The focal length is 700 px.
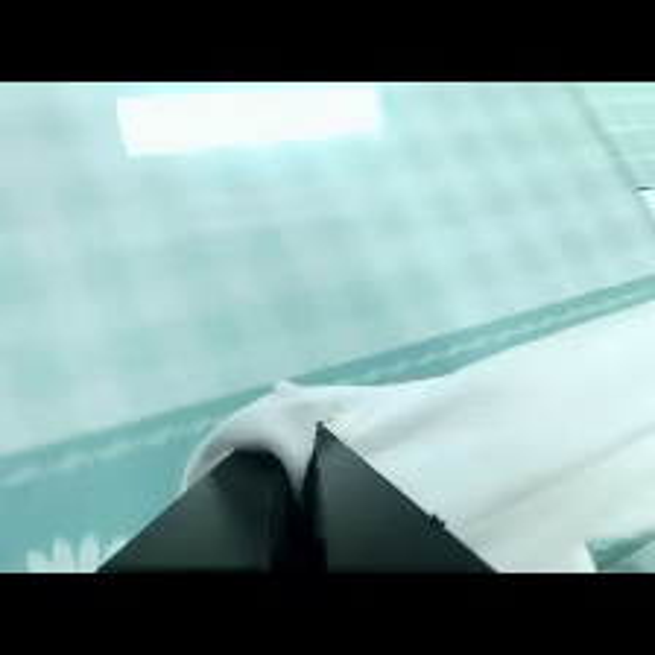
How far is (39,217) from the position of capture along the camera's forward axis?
0.596 m

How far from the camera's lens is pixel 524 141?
857 mm

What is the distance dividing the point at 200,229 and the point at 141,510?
26.2 centimetres

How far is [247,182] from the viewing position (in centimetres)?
68.7

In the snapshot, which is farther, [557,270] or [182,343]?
[557,270]

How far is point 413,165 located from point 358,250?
14.0cm

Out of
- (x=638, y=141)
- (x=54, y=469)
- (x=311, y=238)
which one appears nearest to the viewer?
(x=54, y=469)

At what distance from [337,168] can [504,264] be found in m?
0.214

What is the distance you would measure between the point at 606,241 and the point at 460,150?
0.212 m

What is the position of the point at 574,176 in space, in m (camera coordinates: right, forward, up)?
(0.332, 0.866, 0.200)

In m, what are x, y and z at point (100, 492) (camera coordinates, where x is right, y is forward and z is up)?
(-0.152, 0.522, -0.115)

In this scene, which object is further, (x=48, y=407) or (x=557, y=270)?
(x=557, y=270)

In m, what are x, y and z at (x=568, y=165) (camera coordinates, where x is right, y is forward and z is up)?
(0.326, 0.869, 0.215)

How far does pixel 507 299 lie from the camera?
2.499ft

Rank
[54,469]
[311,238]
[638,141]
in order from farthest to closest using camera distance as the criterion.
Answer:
1. [638,141]
2. [311,238]
3. [54,469]

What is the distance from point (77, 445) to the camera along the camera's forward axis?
0.531m

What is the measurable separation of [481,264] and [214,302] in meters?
0.309

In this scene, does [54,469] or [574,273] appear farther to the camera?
[574,273]

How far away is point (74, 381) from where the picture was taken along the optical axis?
55.2cm

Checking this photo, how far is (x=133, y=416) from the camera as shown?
21.96 inches

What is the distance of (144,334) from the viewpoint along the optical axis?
1.943ft

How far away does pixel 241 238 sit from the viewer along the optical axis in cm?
66.4

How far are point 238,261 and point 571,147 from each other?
19.28 inches
